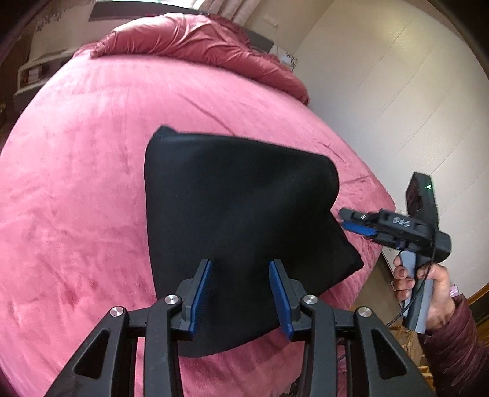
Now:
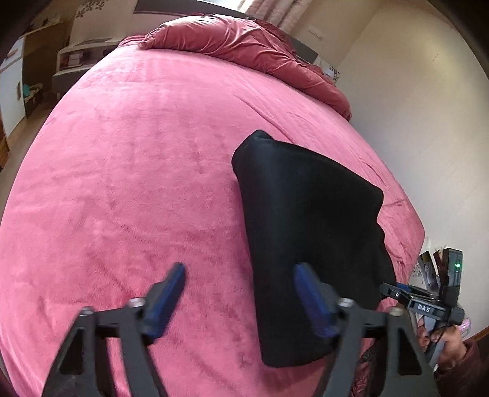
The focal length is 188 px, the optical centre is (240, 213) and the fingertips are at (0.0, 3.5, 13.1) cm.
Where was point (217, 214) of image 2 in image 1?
[140, 209]
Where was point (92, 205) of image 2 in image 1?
[39, 216]
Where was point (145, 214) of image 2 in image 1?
[78, 218]
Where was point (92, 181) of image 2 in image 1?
[39, 195]
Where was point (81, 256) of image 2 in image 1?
[33, 261]
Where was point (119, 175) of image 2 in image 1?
[59, 186]
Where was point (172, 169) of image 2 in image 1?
[102, 173]
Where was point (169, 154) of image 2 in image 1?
[101, 160]
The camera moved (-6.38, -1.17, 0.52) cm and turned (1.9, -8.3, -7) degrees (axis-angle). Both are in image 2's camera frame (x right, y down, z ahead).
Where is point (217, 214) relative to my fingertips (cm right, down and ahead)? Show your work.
Same point in image 1: (140, 209)
Lens distortion: too large to triangulate
Depth: about 21.9 cm
Right of the camera = (x - centre x) * depth / focal length = (217 - 240) * 21.9 / 188 = -2.7 cm
Down from the camera = (y - centre y) * depth / focal length = (214 - 213) * 21.9 / 188 = 0.1 cm
Offset = (right, down, depth) - fingertips = (-2.7, 0.1, 21.9) - (0.0, 3.5, 13.1) = (-2.7, -3.4, 8.8) cm
Between the fingers? no
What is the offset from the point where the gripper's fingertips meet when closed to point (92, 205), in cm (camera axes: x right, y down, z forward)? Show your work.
Same point in image 1: (39, 216)
Lens distortion: too large to triangulate
Depth: about 15.6 cm
Right of the camera: about -15.9 cm
Down from the camera: about -0.8 cm
Offset = (right, down, depth) - fingertips = (-15.9, -0.8, 15.6) - (0.0, 3.5, 13.1) = (-15.9, -4.3, 2.5) cm
Between the fingers? no
